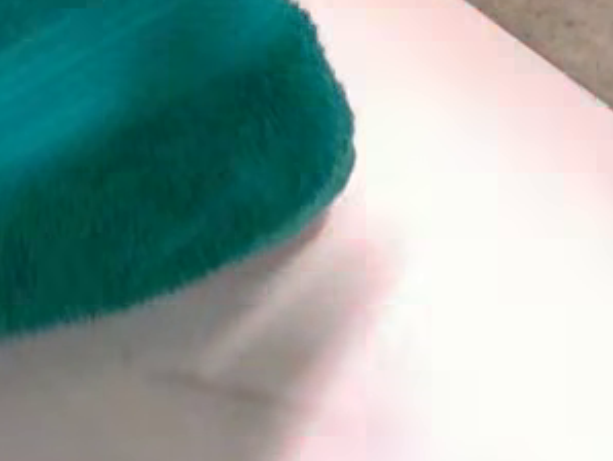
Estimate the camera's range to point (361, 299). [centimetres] 28.6
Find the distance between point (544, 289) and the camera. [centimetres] 36.1
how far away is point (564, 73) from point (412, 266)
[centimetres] 39.3
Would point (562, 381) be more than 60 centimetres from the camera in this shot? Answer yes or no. no
